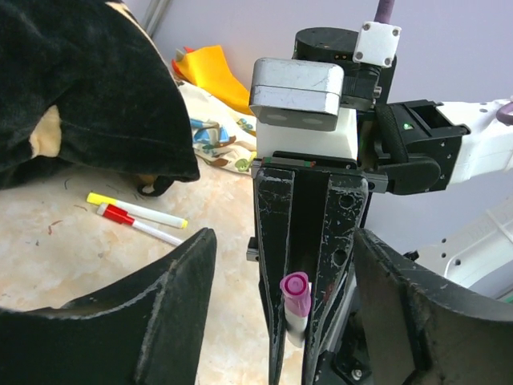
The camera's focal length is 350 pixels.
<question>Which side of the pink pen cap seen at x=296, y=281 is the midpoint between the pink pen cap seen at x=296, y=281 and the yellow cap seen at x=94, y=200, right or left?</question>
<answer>left</answer>
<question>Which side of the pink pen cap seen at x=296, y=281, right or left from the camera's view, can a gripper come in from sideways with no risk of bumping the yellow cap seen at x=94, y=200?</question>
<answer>right</answer>
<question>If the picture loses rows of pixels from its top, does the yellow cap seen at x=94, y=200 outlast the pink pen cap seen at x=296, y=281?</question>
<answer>no</answer>
